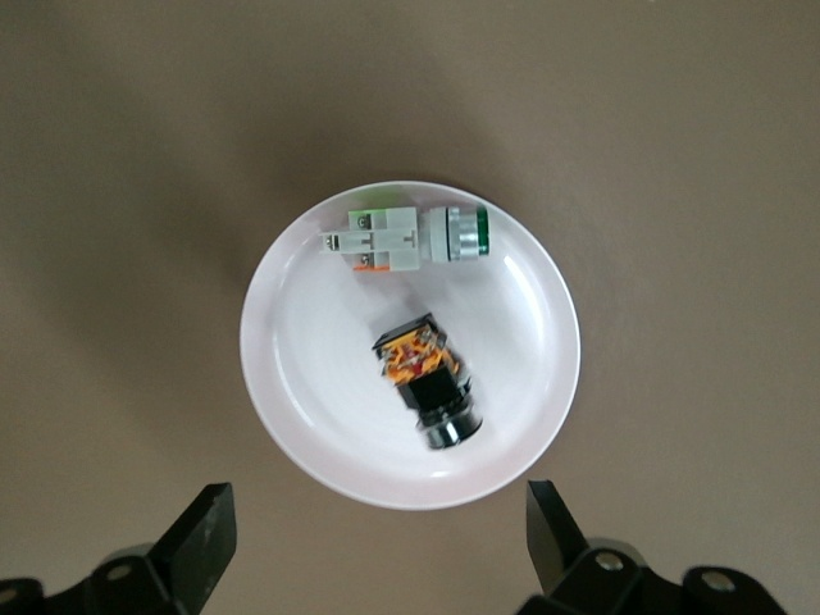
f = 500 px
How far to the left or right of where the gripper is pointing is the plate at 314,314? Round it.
0.04 m left.

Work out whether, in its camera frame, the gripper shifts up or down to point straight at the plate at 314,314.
Up.

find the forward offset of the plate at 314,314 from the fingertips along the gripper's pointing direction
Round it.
0.13 m.

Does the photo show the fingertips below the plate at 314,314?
Yes.

